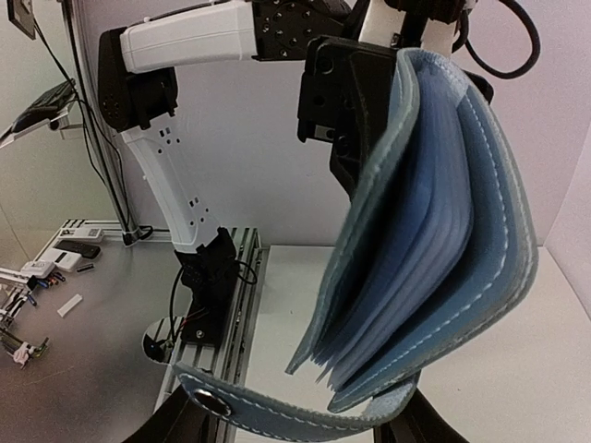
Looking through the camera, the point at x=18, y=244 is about 127.3cm away.
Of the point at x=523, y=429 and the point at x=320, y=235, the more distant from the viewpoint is the point at x=320, y=235.
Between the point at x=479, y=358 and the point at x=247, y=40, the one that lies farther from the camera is the point at x=479, y=358.
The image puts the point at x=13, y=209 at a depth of 113.5cm.
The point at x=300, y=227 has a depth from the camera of 69.5cm.
